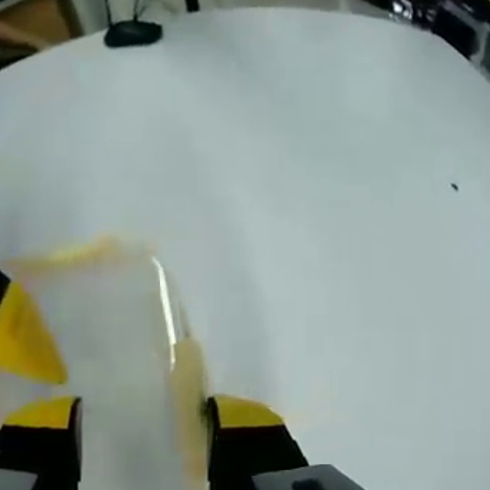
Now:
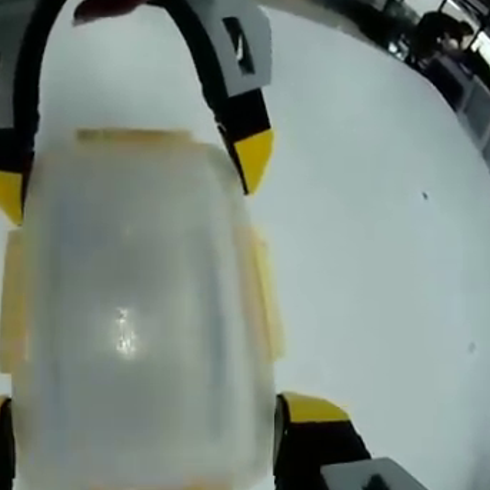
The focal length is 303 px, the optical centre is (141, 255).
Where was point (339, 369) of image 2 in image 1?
[341, 434]
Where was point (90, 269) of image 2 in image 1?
hidden
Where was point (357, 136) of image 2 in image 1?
[364, 137]
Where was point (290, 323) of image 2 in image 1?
[279, 395]
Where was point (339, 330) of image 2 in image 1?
[342, 393]
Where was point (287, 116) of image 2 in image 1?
[276, 140]
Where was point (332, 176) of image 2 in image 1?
[333, 202]
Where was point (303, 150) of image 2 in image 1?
[296, 179]
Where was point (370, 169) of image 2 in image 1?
[383, 175]
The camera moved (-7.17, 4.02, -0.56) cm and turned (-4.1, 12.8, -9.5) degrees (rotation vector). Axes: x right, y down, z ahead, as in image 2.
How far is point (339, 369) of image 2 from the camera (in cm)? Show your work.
Match in image 1: (341, 434)
Lens distortion: too large to triangulate
Depth by eye ≈ 18.1 cm
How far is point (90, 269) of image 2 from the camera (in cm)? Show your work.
Match in image 1: hidden, so can't triangulate
Depth by eye ≈ 15.8 cm
